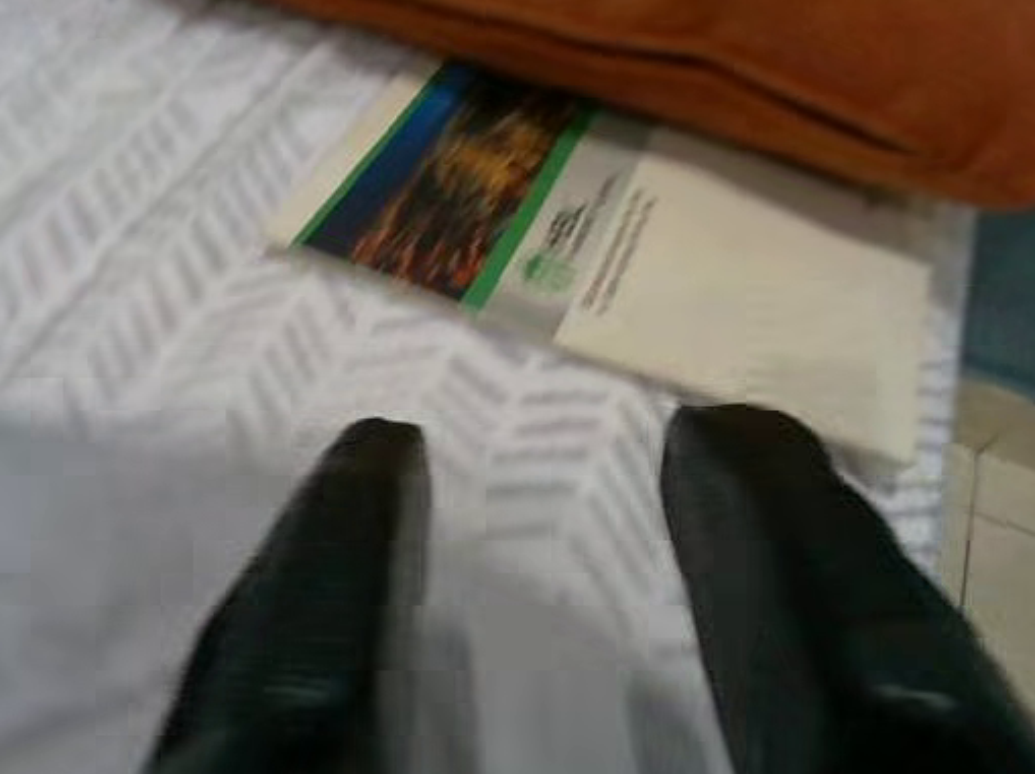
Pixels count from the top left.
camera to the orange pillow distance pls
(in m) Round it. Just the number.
0.33
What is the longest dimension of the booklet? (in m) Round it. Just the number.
0.28
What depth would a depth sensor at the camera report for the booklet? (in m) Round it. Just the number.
0.37
